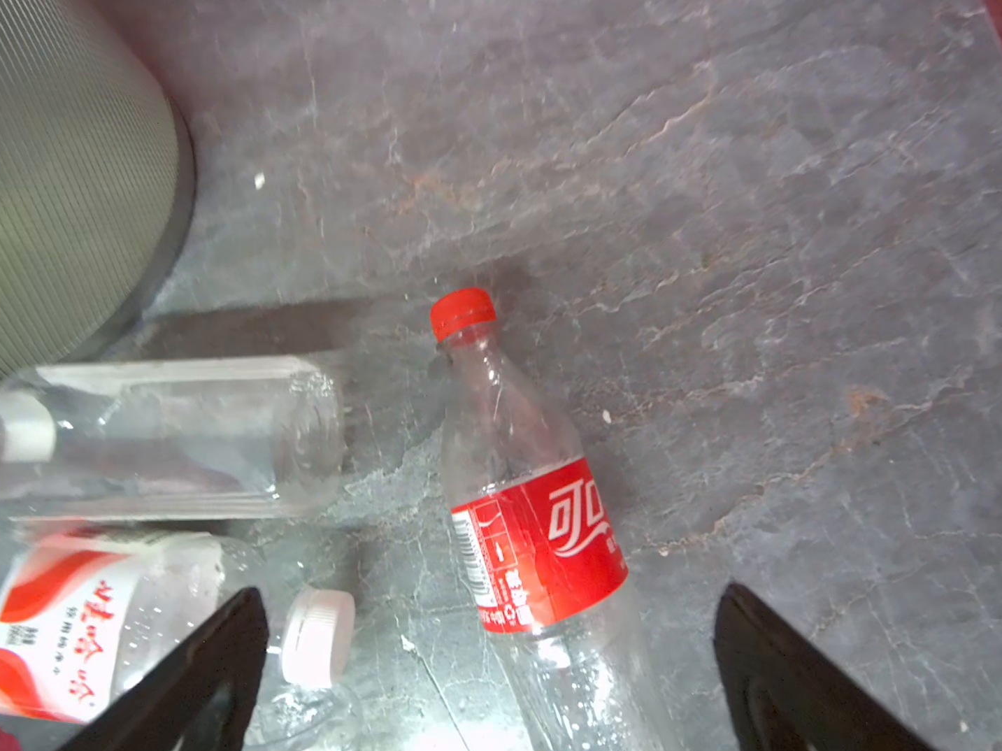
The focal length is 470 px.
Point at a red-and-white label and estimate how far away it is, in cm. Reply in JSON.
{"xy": [542, 554], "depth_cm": 17.1}
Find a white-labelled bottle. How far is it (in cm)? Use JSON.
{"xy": [154, 438], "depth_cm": 18.5}
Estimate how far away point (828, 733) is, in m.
0.064
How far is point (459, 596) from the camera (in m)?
0.225
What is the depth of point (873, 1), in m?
0.292
